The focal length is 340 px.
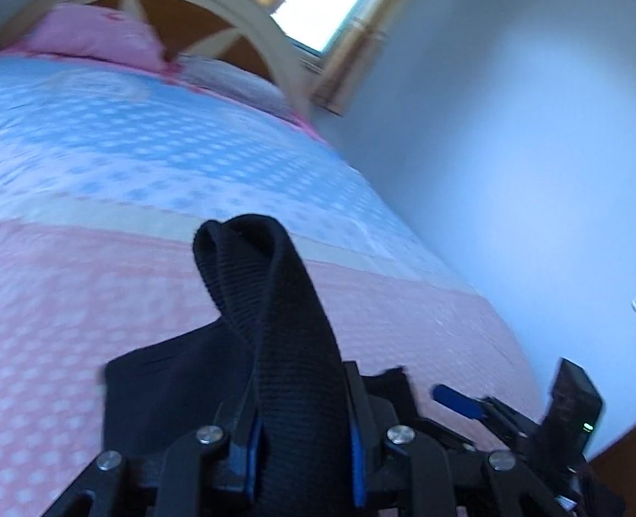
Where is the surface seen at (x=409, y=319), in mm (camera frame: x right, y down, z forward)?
(163, 107, 579)

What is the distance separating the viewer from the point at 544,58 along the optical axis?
1413mm

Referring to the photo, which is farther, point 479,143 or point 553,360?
point 479,143

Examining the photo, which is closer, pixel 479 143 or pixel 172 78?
pixel 172 78

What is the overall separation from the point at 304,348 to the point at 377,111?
2.364 m

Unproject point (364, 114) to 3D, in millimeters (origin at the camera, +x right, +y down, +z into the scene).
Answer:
(318, -981, 2139)

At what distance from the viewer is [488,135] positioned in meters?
1.692

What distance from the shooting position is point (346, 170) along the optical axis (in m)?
1.304

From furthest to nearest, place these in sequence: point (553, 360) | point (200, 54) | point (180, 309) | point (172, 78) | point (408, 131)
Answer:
point (408, 131) → point (200, 54) → point (553, 360) → point (172, 78) → point (180, 309)

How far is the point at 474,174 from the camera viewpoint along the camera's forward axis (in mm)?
1736

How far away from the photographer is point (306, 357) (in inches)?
3.67

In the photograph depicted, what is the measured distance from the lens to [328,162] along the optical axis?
1240 mm

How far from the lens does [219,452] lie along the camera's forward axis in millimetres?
68

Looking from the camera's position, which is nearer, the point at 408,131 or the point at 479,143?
the point at 479,143

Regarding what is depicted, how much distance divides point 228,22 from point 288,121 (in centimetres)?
66.5

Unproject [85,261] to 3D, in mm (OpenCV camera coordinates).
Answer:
(-255, -1, 307)

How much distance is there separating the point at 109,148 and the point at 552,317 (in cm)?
177.7

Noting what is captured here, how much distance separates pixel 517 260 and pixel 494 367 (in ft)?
3.713

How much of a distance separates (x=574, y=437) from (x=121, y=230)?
0.515m

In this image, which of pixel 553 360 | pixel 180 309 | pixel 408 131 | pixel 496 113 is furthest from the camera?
pixel 408 131

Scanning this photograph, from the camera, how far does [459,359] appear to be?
55.2cm

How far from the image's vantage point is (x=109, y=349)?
0.832 ft

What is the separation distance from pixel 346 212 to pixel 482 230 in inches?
44.66
